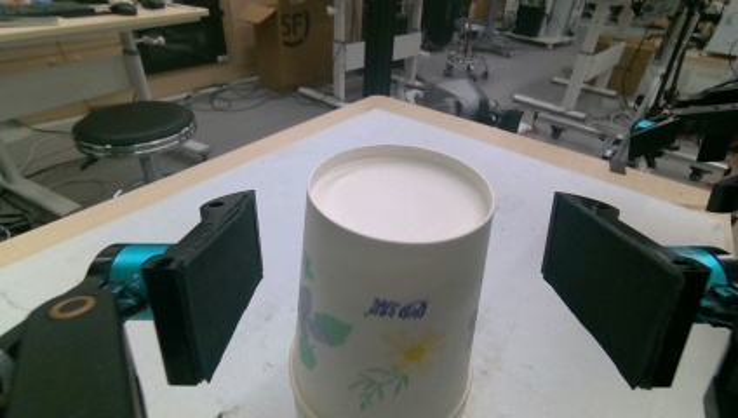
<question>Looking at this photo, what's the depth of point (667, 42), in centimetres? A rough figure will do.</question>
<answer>145 cm.</answer>
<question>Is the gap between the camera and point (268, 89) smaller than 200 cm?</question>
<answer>No.</answer>
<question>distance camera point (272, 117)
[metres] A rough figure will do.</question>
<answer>2.20 m.</answer>
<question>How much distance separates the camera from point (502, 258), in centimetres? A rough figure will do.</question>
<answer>36 cm.</answer>
